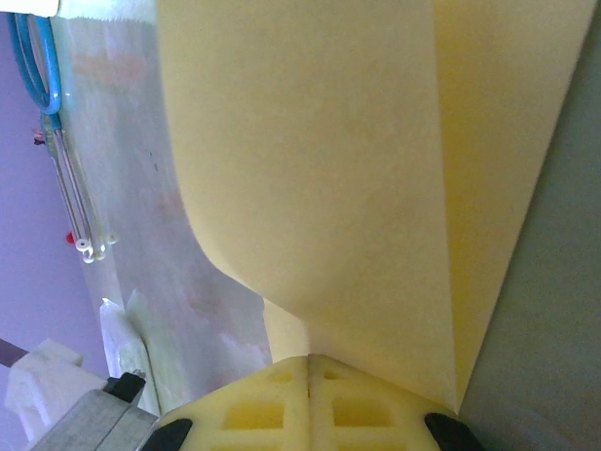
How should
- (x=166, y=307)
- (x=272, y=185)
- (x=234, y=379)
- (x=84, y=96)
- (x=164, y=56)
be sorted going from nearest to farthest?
(x=272, y=185) < (x=164, y=56) < (x=234, y=379) < (x=166, y=307) < (x=84, y=96)

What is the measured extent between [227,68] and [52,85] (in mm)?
315

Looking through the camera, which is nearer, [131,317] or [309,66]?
[309,66]

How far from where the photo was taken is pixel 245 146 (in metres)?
0.096

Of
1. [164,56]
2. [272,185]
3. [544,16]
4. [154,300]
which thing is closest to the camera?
[544,16]

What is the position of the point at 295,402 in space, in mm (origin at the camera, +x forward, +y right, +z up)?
(68, -1, -32)

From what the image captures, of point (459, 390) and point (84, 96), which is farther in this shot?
point (84, 96)

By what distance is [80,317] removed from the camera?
644 millimetres

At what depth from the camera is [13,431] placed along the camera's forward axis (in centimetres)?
58.7

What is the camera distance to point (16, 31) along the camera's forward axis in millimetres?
403

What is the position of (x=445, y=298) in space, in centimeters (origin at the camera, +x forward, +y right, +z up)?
(6.2, 2.4, -1.2)

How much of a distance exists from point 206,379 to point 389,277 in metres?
0.145

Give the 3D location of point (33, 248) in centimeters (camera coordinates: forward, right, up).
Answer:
(61.1, -43.4, -3.8)

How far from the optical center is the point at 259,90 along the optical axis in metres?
0.085

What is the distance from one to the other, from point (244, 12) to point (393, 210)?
0.178 feet

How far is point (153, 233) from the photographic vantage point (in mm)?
198

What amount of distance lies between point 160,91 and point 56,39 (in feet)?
0.747

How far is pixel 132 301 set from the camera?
0.956 ft

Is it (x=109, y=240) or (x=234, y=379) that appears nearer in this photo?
(x=234, y=379)

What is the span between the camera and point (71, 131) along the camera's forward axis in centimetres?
33.5

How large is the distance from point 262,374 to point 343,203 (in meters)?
0.040

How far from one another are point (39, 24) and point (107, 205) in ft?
0.504

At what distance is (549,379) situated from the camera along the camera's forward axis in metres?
0.052
